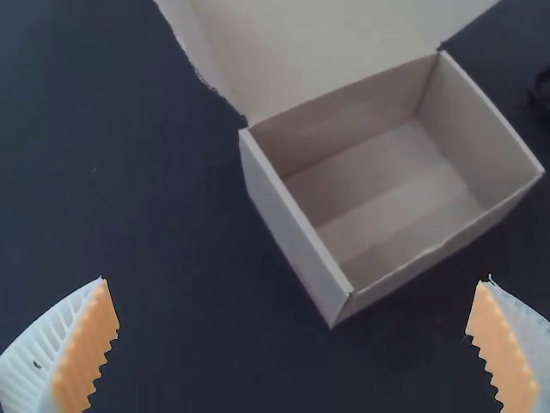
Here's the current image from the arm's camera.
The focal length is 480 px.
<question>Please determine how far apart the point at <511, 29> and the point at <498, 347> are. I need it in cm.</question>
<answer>51.2 cm</answer>
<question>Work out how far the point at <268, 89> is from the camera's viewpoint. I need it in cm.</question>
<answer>29.8 cm</answer>
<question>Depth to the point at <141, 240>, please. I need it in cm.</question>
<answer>35.4 cm</answer>
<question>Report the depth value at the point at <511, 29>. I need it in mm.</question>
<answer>489 mm</answer>
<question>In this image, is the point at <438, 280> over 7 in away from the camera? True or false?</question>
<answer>True</answer>
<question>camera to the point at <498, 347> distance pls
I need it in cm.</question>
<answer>10.6 cm</answer>
